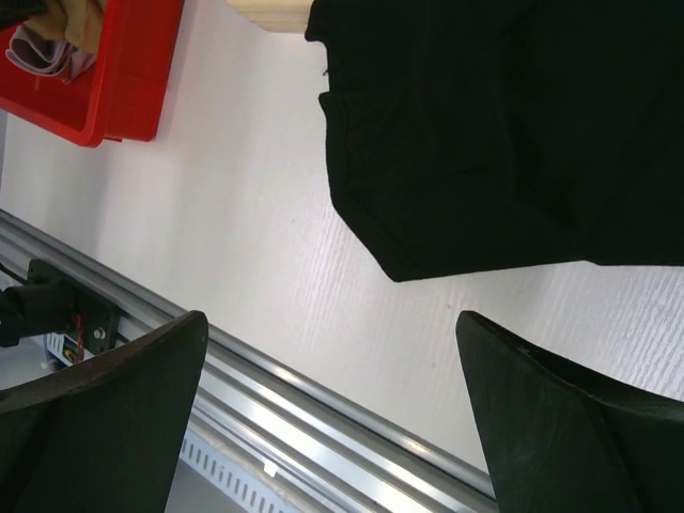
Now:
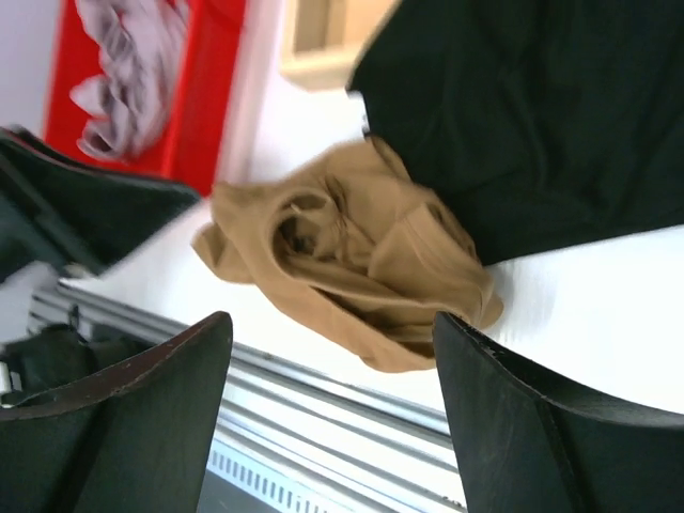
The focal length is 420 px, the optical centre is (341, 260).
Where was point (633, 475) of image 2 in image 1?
on the gripper
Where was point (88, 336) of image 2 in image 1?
[29, 272]
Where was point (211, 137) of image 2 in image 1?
[156, 71]
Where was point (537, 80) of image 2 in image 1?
[520, 65]
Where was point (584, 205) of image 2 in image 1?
[550, 224]
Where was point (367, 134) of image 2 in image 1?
[326, 94]
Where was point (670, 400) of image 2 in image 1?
hidden
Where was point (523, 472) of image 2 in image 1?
on the gripper
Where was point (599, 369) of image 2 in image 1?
hidden
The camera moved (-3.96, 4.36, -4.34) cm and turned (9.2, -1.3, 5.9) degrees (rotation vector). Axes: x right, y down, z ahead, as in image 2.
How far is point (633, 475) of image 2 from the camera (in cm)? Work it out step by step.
Match in image 1: it moves with the camera, so can't triangulate
Estimated depth ≈ 5.4 cm
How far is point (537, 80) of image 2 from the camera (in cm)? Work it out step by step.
Match in image 1: (520, 65)
Lens distortion: small
Without the rotation = (520, 65) rotated by (-9.2, 1.3, -5.9) degrees = (503, 124)
Parallax in y = 124 − 80 = 44 px
Pixels from centre = 124 − 260 = -136 px
Depth = (focal length × move down − pixels from centre × move ahead) ÷ parallax = (420 × 4.36 − (-136) × (-4.34)) ÷ 44 = (1831.2 − 590.24) ÷ 44 = 1240.96 ÷ 44 = 28.2 cm
